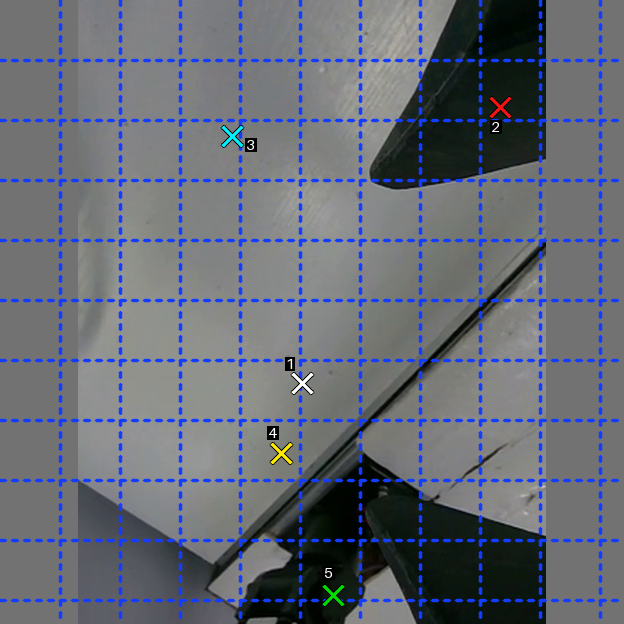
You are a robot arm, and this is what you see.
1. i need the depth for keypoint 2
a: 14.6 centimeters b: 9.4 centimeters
b
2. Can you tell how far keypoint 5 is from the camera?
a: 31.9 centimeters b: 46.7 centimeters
b
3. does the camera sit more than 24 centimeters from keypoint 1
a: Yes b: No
a
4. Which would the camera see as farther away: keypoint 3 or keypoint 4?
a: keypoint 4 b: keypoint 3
a
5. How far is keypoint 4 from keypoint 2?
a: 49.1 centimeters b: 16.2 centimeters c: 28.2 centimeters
a
